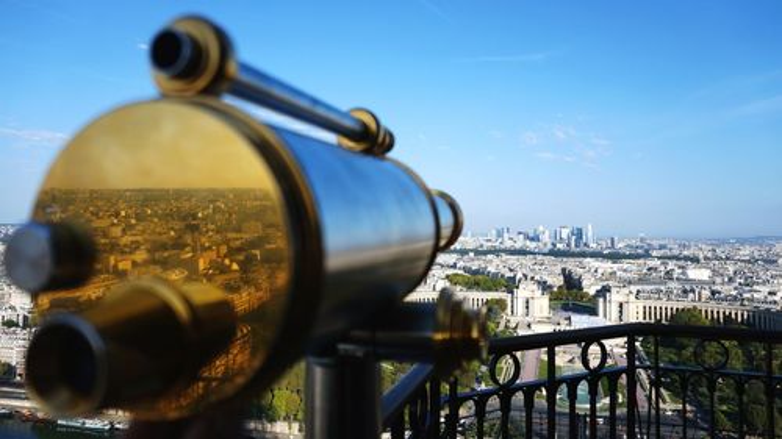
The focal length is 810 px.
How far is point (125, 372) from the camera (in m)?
0.512
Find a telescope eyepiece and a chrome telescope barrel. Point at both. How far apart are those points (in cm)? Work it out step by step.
Telescope eyepiece: pixel (68, 364), depth: about 50.6 cm
Chrome telescope barrel: pixel (222, 74), depth: about 61.9 cm
Offset across the image: about 21.5 cm
Depth offset = 61.9 - 50.6 = 11.3 cm
Total distance = sqrt(offset across the image^2 + depth offset^2) = sqrt(21.5^2 + 11.3^2) = 24.3 cm
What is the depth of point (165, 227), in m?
0.645
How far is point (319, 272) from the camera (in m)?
0.585
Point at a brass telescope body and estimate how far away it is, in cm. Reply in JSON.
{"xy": [222, 242], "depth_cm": 64.3}
